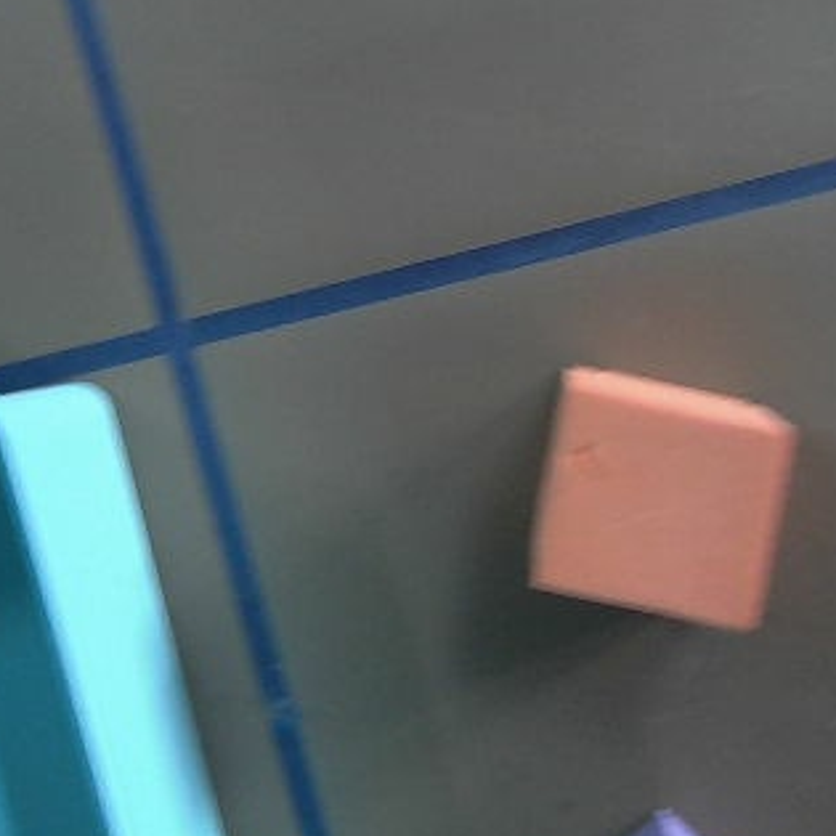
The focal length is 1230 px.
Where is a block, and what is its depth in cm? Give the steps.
Pixel: (667, 476)
Opposite edges: (546, 474), (780, 523)
Size in pixels = √((780 − 546)² + (523 − 474)²) = 239 px
Real size ≈ 6.9 cm
Depth = focal length × real size ÷ size in pixels = 1230 × 6.9 ÷ 239 = 35.5 cm
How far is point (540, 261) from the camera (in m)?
0.415
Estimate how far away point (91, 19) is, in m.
0.425
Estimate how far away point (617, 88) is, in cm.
40.9
